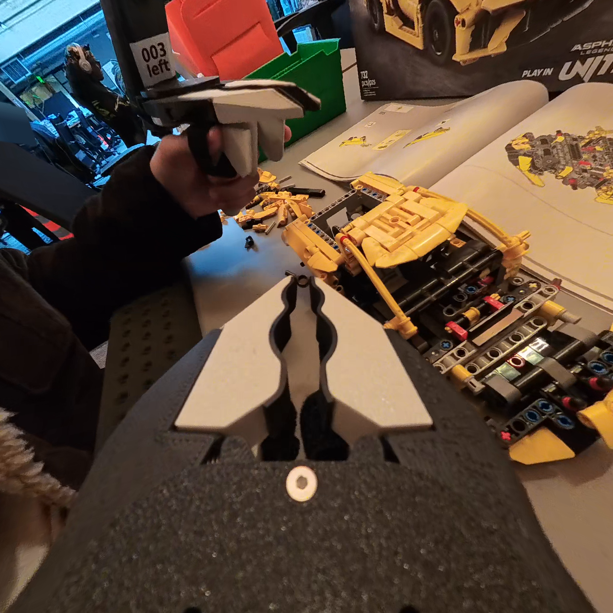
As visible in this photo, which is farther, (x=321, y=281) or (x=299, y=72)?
(x=299, y=72)

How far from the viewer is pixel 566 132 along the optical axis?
0.220 meters

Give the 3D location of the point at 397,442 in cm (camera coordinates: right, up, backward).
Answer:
(2.1, -3.2, -6.0)

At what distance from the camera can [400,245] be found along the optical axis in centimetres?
16.2

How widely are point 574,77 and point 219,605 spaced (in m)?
0.479

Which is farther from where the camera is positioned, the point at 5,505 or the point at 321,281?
the point at 5,505

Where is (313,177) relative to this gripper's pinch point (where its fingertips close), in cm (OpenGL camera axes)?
(1.1, 18.5, -24.8)

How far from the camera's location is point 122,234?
287mm

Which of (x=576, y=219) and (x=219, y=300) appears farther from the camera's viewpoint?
(x=219, y=300)

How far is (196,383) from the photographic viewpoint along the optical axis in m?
0.075

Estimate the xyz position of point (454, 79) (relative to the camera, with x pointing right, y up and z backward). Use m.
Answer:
(0.208, 0.320, -0.362)

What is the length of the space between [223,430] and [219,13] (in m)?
1.132

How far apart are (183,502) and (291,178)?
45.2 cm

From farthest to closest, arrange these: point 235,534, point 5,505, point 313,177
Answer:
point 313,177 > point 5,505 > point 235,534

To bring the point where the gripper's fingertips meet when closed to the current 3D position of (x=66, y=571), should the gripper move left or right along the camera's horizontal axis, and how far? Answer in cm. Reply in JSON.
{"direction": "left", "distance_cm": 3.9}

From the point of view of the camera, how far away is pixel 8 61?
4008 mm

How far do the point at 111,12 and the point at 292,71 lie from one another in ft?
1.057

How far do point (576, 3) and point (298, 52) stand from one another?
0.511 meters

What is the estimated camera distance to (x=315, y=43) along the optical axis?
19.82 inches

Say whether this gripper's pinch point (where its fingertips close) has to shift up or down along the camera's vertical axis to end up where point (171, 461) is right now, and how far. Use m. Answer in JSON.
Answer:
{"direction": "down", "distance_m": 0.049}

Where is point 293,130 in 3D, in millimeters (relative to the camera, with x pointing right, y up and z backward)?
(-25, 343, -501)

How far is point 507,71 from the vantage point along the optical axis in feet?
1.031

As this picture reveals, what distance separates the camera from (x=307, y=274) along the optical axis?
10.87 inches

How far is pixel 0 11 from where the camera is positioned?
12.180 ft

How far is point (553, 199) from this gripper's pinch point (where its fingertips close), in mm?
214

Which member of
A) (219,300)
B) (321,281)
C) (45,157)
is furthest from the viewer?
(45,157)

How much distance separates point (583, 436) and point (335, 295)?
137mm
